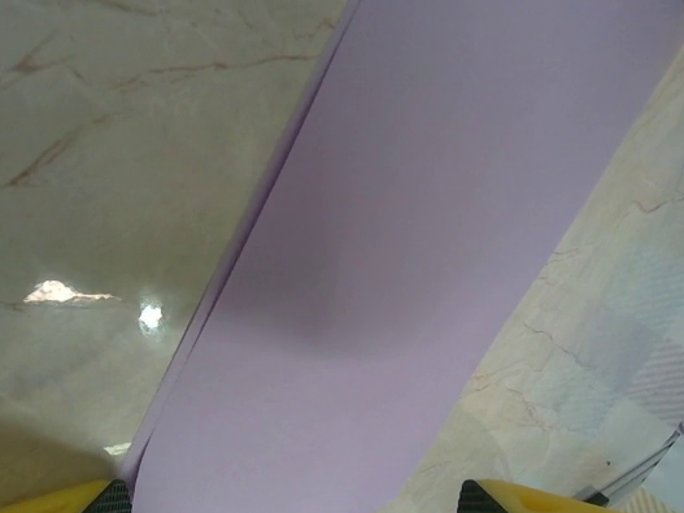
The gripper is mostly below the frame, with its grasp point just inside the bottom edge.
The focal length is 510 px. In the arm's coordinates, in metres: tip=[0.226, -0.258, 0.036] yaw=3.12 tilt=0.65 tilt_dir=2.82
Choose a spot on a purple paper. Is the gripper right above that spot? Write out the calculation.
Purple paper: at (465, 126)
Going straight down, the gripper lands at: (234, 435)
Offset right in the image ≈ 0.054 m
Offset up in the image ≈ 0.054 m
Image right, in the arm's axes = (cos(yaw), sin(yaw)) = (cos(3.12), sin(3.12)) = (-1.000, 0.022)
Image up, in the arm's axes = (-sin(yaw), cos(yaw)) = (-0.022, -1.000)
Move = offset right * image right + offset up * image up = 0.054 * (-1.000, 0.022) + 0.054 * (-0.022, -1.000) = (-0.055, -0.053) m
Target = tip + move = (0.226, -0.258) + (-0.055, -0.053) = (0.171, -0.311) m
Distance to move = sqrt((-0.055)^2 + (-0.053)^2) = 0.076 m
Lined up (within 0.02 m)? 0.076 >= 0.02, so no
